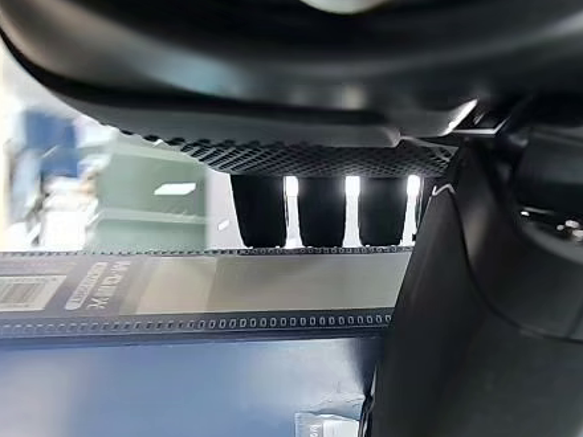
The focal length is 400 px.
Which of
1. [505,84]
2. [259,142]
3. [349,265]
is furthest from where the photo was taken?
[349,265]

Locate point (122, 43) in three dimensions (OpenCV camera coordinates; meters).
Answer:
(-0.021, -0.022, 0.059)

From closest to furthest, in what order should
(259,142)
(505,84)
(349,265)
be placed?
(505,84) < (259,142) < (349,265)

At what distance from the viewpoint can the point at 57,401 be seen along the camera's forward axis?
4.52 inches

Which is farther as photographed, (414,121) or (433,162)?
(433,162)

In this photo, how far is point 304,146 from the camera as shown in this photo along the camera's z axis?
76 millimetres

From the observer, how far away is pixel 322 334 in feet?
0.316

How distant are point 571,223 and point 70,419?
130 mm

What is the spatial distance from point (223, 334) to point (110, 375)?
1.29 inches

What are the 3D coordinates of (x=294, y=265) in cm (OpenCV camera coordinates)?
(0.1, 1.3, 11.2)

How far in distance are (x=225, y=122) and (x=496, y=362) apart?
5.6 cm

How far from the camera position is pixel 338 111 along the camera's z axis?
62 millimetres

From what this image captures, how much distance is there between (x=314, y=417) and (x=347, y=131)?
0.079 metres

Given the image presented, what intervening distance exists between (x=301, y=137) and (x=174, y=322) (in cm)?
6.5

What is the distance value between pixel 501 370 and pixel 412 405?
0.022 m

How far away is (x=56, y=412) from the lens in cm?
11.6

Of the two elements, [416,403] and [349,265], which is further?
[349,265]

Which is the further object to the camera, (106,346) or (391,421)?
(106,346)

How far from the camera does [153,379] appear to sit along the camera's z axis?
0.110m

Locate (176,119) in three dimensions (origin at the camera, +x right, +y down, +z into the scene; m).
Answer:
(-0.018, -0.015, 0.070)

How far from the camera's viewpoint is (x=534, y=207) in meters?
0.057

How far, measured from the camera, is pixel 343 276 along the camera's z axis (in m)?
0.107

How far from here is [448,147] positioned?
0.081 meters
